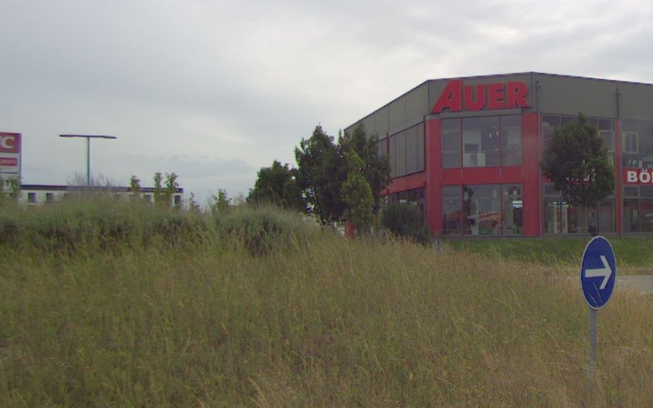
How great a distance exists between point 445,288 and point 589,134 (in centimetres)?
3141

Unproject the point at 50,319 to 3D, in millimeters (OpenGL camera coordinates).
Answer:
(-2281, -941, -6160)

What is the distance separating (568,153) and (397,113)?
18.4m

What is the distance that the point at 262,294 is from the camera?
713 cm

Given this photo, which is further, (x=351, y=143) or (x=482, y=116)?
(x=482, y=116)

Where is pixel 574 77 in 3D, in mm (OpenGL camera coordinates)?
(17110, 8466, -43625)

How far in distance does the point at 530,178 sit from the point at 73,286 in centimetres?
3886

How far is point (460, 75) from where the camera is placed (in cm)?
4490

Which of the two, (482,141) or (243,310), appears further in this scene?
(482,141)

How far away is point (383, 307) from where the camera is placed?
6.75 meters

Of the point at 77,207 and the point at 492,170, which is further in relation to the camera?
the point at 492,170

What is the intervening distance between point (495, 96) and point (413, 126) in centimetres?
690

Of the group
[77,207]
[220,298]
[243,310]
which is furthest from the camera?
[77,207]

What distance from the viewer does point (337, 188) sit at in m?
40.3

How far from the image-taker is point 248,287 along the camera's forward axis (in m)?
7.63

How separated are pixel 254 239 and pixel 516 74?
36.0 meters

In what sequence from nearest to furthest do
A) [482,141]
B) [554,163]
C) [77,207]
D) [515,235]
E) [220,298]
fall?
[220,298] → [77,207] → [554,163] → [515,235] → [482,141]

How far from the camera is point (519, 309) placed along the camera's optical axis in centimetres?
867

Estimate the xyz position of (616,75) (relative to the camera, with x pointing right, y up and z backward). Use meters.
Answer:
(20.63, 8.89, -44.44)

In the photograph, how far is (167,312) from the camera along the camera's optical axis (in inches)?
232

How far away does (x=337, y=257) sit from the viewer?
1060 centimetres

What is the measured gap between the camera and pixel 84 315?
20.7ft

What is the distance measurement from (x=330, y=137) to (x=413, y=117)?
621cm
